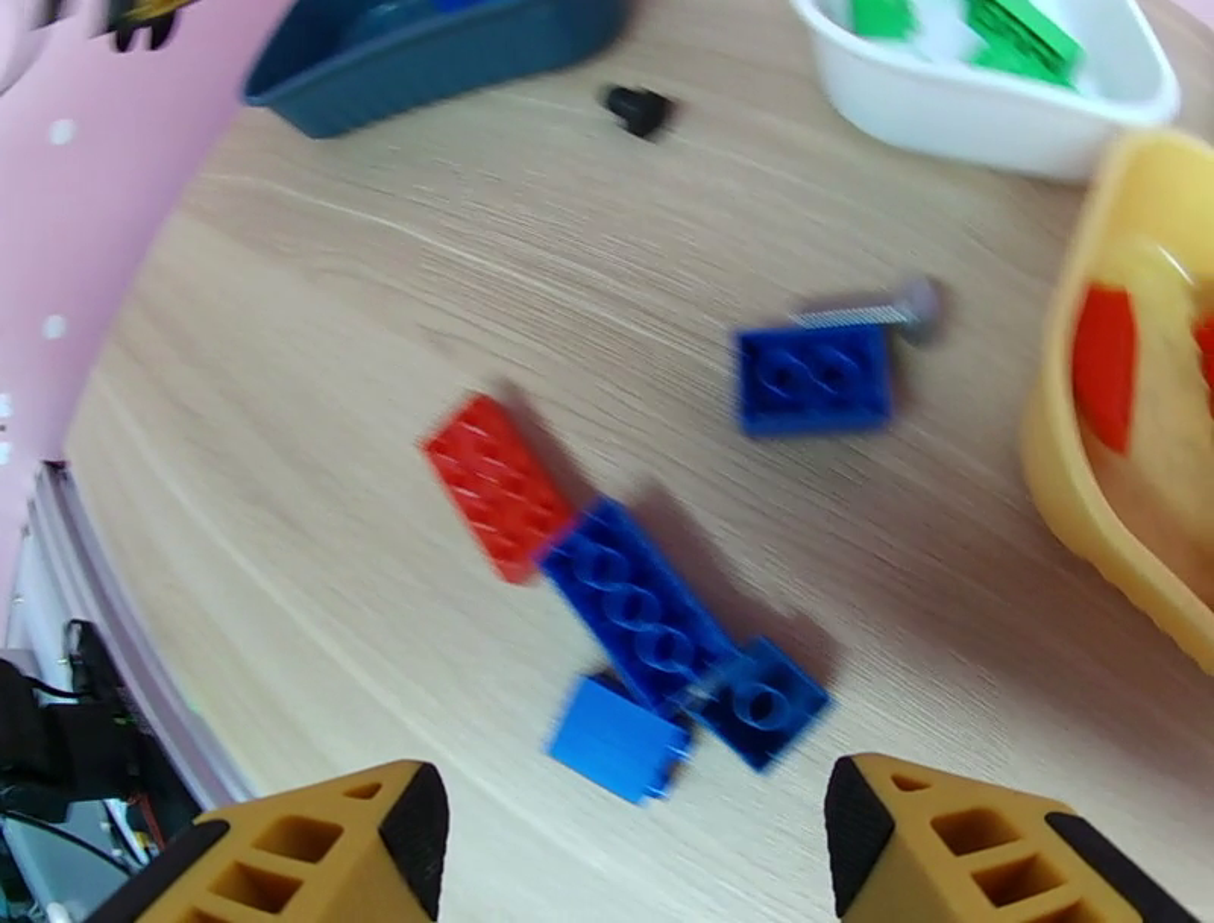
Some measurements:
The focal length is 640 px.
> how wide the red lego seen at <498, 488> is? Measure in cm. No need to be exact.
3 cm
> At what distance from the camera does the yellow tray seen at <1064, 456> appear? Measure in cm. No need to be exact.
13 cm
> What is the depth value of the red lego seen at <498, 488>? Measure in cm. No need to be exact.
22 cm
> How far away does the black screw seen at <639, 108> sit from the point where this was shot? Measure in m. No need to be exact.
0.23 m
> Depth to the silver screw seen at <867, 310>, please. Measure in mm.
198 mm
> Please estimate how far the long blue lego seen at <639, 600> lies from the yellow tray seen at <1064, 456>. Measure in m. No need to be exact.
0.13 m
